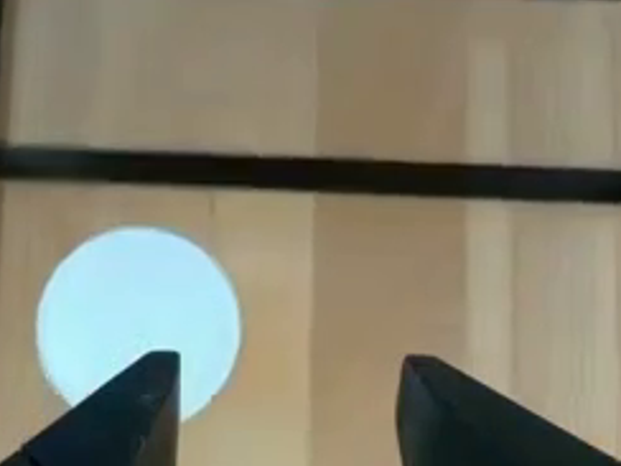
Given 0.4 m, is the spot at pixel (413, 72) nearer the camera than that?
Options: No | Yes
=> Yes
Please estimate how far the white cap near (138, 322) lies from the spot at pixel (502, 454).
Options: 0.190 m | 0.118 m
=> 0.118 m
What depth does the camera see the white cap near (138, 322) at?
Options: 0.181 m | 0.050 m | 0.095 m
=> 0.181 m
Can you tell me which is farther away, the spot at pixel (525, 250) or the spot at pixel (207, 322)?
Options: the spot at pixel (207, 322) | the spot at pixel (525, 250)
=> the spot at pixel (525, 250)
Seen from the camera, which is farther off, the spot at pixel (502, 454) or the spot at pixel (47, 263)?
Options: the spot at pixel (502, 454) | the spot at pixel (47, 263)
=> the spot at pixel (47, 263)
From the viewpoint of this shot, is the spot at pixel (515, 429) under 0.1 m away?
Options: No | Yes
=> Yes
